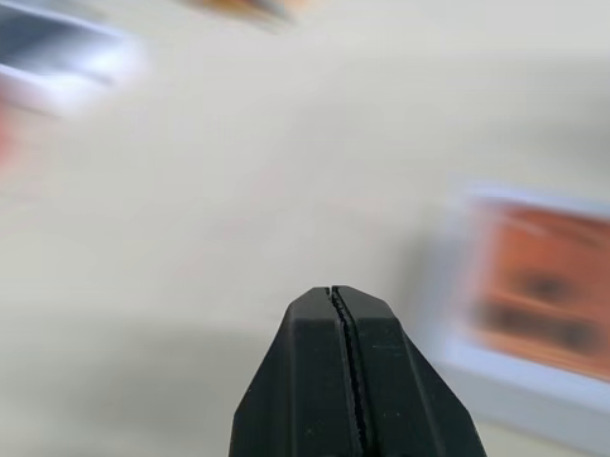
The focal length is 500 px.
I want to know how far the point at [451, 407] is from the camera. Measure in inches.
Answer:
It's 2.6 inches away.
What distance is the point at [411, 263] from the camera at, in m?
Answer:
That's 0.204 metres.
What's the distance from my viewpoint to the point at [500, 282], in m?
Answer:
Looks like 0.178 metres.
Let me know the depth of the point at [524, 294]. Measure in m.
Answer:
Somewhere near 0.171 metres.
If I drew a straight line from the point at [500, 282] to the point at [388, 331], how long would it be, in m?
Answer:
Best guess: 0.119 metres.
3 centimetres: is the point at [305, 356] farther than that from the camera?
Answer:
yes
